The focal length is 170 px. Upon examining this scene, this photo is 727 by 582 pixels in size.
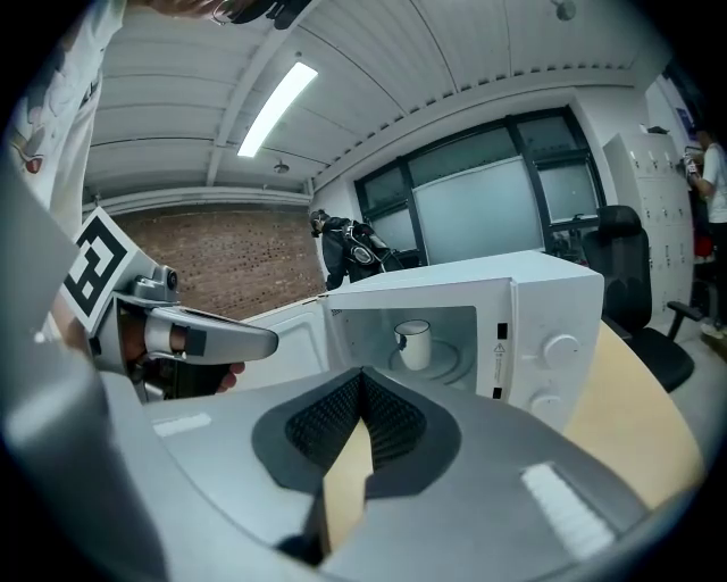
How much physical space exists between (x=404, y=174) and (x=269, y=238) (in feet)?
8.09

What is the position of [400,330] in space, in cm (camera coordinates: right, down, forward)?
(7.9, 9.4, 36.7)

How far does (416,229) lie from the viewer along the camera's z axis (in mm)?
2435

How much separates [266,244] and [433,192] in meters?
2.78

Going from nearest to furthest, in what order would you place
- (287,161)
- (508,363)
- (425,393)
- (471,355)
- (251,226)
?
(425,393)
(508,363)
(471,355)
(287,161)
(251,226)

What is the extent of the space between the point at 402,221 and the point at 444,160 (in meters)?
1.09

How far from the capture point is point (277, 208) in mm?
2818

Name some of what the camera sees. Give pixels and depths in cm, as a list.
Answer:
- cup (411, 343): 32.7 cm

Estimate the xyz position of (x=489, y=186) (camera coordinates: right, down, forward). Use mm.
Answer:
(1583, -1278, 1713)

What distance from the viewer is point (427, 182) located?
2.20 meters

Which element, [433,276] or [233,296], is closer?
[433,276]

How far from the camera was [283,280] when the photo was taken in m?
2.89

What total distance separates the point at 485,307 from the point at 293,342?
0.33 meters

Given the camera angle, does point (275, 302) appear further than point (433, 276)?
Yes

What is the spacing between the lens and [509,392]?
15.7 cm

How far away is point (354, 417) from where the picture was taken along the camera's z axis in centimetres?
9.5

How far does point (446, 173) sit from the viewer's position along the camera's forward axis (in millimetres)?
2007

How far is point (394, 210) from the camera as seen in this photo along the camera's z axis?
2.61m
